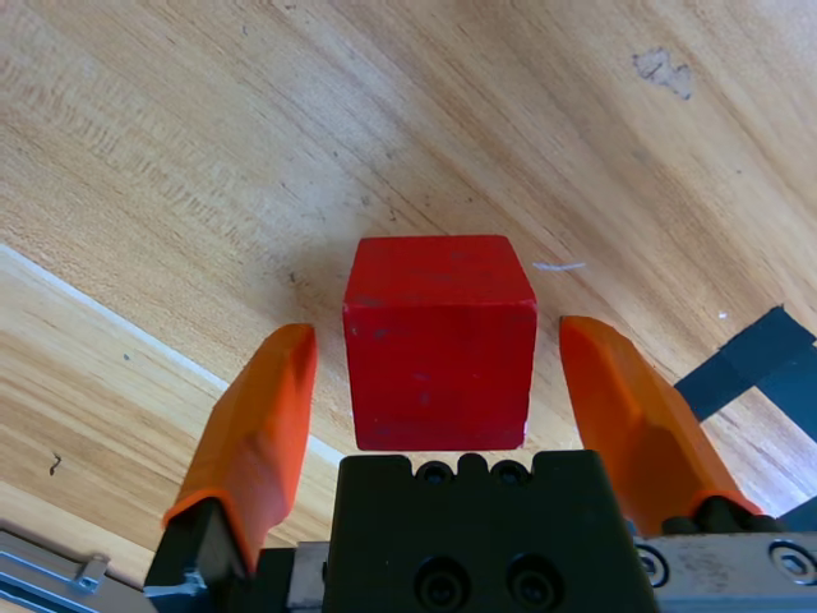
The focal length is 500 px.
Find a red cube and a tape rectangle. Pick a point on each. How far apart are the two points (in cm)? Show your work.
Red cube: pixel (437, 342), depth ~ 10.4 cm
Tape rectangle: pixel (766, 359), depth ~ 15.5 cm
Offset in the image plane ~ 10.6 cm
Depth offset = 15.5 - 10.4 = 5.1 cm
Distance = sqrt(offset in the image plane**2 + depth offset**2) = sqrt(10.6**2 + 5.1**2) = 11.8 cm
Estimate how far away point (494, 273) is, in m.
0.112
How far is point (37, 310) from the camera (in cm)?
14.8
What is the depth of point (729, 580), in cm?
6.6
